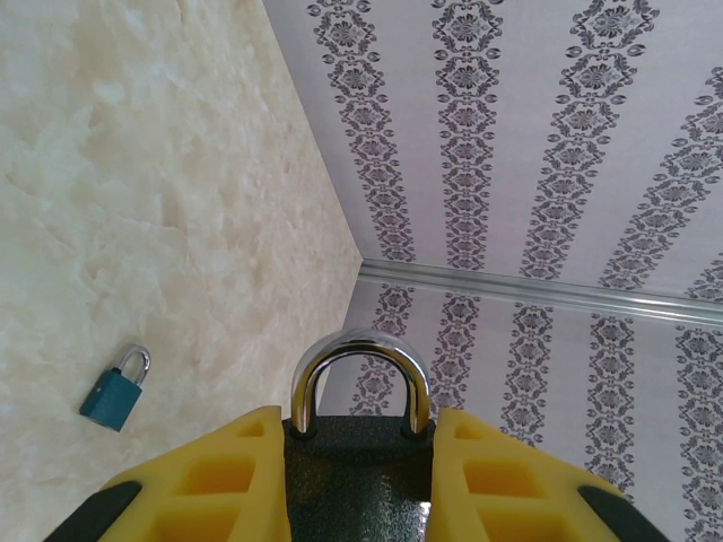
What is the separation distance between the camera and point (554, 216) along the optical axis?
67.4 cm

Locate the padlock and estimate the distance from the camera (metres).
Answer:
(360, 475), 0.086 metres

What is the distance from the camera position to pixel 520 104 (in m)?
0.519

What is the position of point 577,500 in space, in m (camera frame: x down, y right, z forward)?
(0.031, 0.031, 0.060)

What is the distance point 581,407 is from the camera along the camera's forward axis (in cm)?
74.4

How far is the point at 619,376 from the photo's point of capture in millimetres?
753

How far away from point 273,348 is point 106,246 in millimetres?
300

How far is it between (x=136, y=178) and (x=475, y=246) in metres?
0.605

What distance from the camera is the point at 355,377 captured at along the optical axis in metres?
0.853

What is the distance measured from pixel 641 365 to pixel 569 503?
2.764ft

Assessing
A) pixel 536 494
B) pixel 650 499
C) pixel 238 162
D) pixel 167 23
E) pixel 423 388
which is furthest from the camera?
pixel 650 499

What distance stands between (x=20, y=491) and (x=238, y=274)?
26.0 centimetres

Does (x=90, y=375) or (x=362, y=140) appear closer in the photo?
(x=90, y=375)

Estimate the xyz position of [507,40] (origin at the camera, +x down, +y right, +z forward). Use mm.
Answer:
(-242, 159, 454)

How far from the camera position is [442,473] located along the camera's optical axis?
0.223ft

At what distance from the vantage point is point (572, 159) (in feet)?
1.873

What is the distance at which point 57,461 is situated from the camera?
299mm

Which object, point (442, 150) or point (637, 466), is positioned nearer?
point (442, 150)
